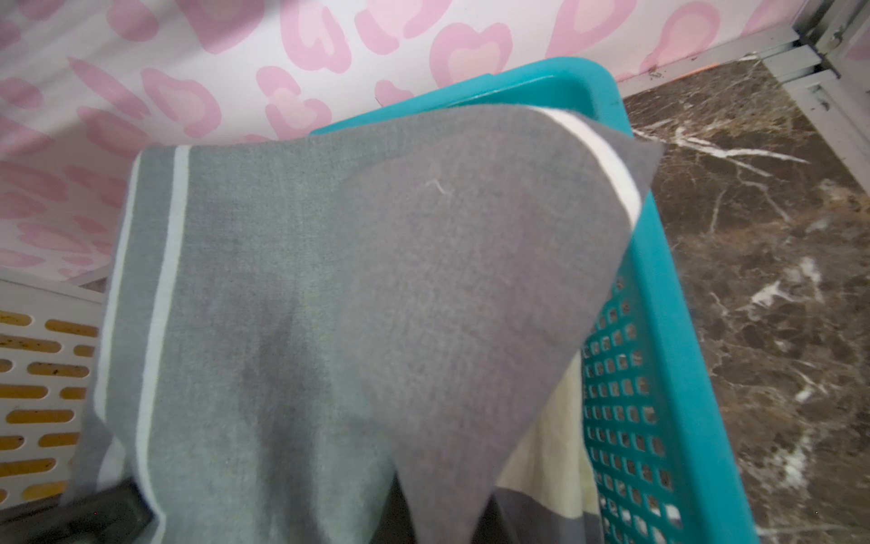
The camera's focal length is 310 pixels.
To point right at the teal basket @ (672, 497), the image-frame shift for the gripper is down.
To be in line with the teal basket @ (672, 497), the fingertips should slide 8.7 cm to the right.
